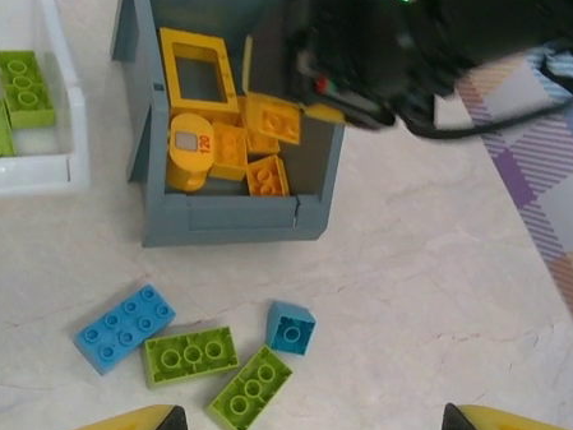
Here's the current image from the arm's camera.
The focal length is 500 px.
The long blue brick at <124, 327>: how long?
6.5cm.

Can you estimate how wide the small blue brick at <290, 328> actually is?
3.8cm.

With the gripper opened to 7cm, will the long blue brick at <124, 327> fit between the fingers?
Yep.

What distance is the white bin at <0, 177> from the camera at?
34.0cm.

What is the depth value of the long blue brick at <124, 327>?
34.9cm.

